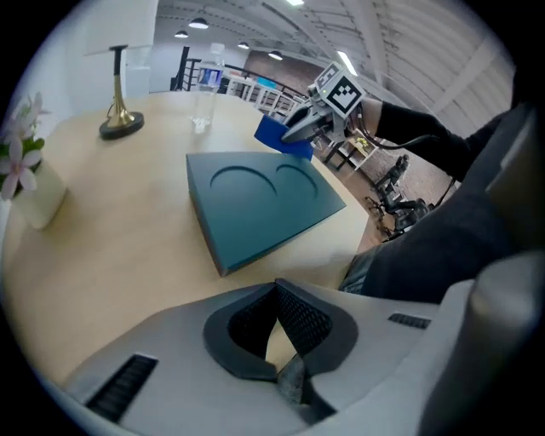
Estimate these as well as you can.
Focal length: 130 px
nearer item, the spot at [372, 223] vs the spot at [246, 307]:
The spot at [246, 307]
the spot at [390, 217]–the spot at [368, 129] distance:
170 in
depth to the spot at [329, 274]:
8 in
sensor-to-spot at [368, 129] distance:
8 in
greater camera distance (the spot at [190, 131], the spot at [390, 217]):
The spot at [390, 217]
